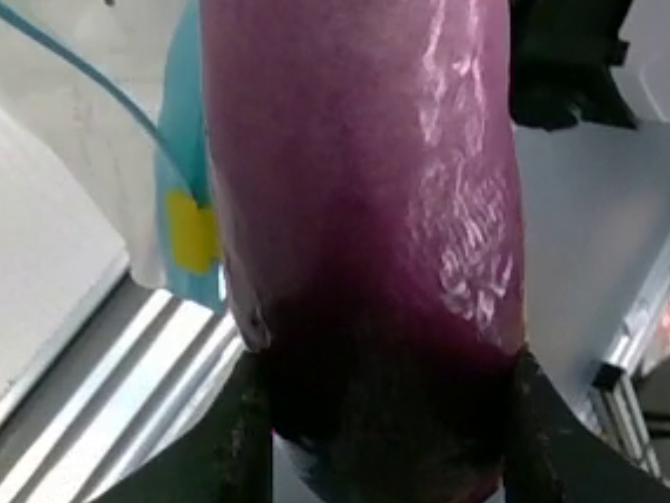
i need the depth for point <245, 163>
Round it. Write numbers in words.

Twelve centimetres

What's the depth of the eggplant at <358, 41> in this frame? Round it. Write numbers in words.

Eleven centimetres

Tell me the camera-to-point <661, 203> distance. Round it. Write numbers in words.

Ninety-three centimetres

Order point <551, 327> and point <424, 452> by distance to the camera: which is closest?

Point <424, 452>

